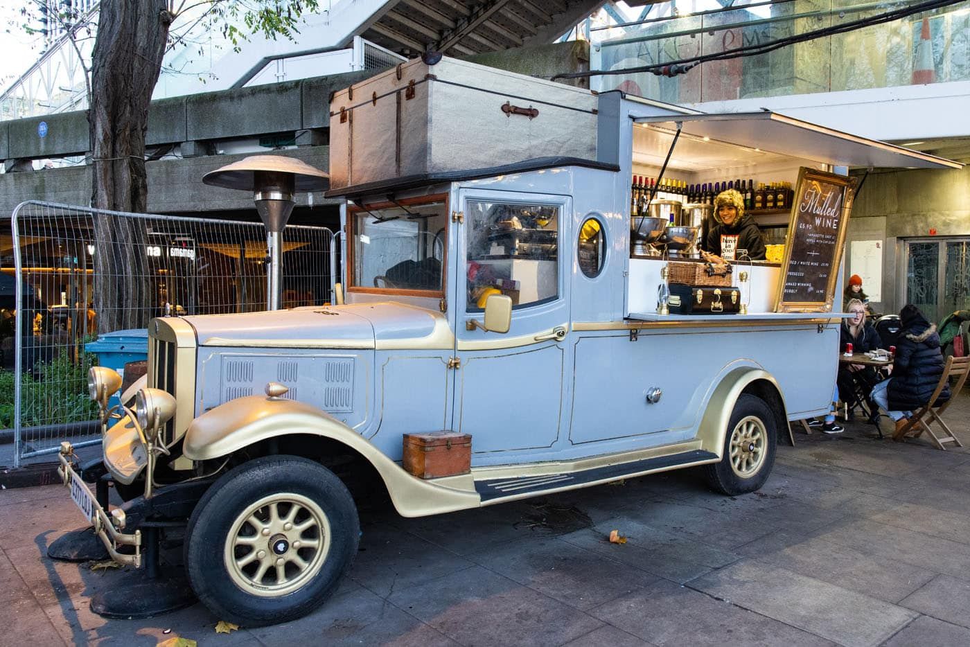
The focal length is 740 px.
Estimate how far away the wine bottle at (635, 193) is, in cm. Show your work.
Endpoints: (635, 174), (635, 216)
Real size ≈ 38.4 cm
Apparent size = 216 - 174 = 42 px
Depth = focal length * real size / apparent size = 740 * 38.4 / 42 = 676.6 cm
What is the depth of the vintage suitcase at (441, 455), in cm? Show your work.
Endpoints: (402, 455), (471, 455)
Real size ≈ 39.4 cm
Apparent size = 471 - 402 = 69 px
Depth = focal length * real size / apparent size = 740 * 39.4 / 69 = 422.6 cm
